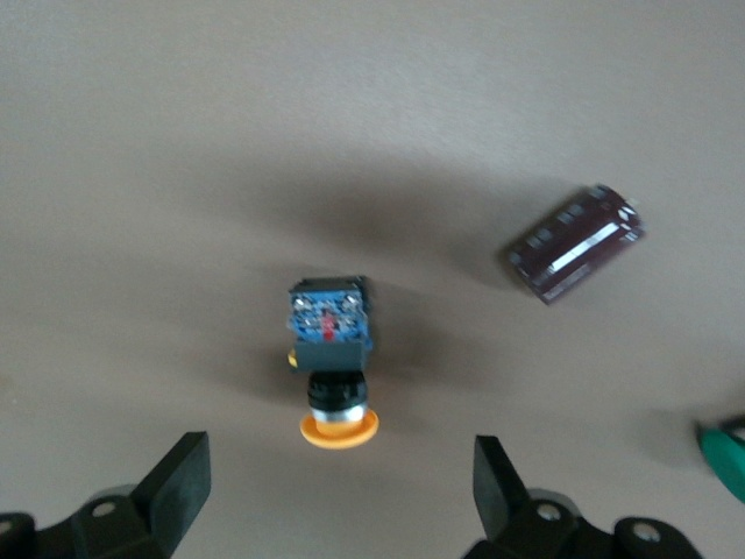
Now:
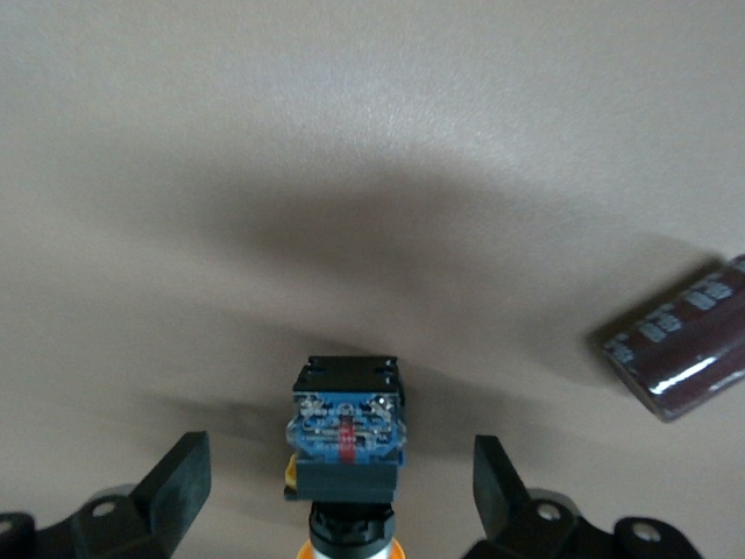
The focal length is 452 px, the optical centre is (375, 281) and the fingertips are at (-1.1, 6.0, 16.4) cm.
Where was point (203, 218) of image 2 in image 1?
[229, 195]
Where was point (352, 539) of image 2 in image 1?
[335, 397]
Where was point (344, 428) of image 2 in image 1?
[325, 318]
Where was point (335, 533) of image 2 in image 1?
[324, 393]
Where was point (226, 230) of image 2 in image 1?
[245, 203]
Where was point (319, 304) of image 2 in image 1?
[307, 241]
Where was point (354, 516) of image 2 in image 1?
[336, 381]
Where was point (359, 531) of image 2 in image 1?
[340, 391]
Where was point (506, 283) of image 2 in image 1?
[439, 220]
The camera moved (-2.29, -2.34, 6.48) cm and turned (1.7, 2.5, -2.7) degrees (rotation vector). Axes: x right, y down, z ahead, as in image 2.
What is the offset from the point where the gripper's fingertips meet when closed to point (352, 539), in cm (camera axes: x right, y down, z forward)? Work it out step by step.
In image 1: (335, 397)
Lens distortion: small
Corrected for the turn = (335, 397) rotated by (-1.7, -2.5, 2.7) degrees = (309, 410)
Parallax in y = 410 - 539 = -129 px
Pixels from centre = 410 - 281 = 129 px
Depth = (focal length * move down - pixels from centre * move ahead) / parallax = (452 * (-2.34) - 129 * 6.48) / (-129) = (-1057.68 - 835.92) / (-129) = -1893.6 / (-129) = 14.7 cm
Right of the camera = (x - centre x) * depth / focal length = (352 - 375) * 14.7 / 452 = -0.7 cm
Down from the camera = (y - centre y) * depth / focal length = (539 - 281) * 14.7 / 452 = 8.4 cm
From the fingertips = (right, down, depth) - fingertips = (-0.7, 8.4, 14.7) - (-1.1, 6.0, 16.4) = (0.4, 2.4, -1.7) cm
Between the fingers? no
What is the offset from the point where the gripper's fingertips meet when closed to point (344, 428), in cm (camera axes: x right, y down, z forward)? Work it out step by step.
In image 1: (325, 318)
Lens distortion: small
Corrected for the turn = (325, 318) rotated by (-1.7, -2.5, 2.7) degrees = (303, 329)
Parallax in y = 329 - 428 = -99 px
Pixels from centre = 329 - 281 = 48 px
Depth = (focal length * move down - pixels from centre * move ahead) / parallax = (452 * (-2.34) - 48 * 6.48) / (-99) = (-1057.68 - 311.04) / (-99) = -1368.72 / (-99) = 13.8 cm
Right of the camera = (x - centre x) * depth / focal length = (344 - 375) * 13.8 / 452 = -0.9 cm
Down from the camera = (y - centre y) * depth / focal length = (428 - 281) * 13.8 / 452 = 4.5 cm
From the fingertips = (right, down, depth) - fingertips = (-0.9, 4.5, 13.8) - (-1.1, 6.0, 16.4) = (0.2, -1.5, -2.6) cm
Between the fingers? maybe
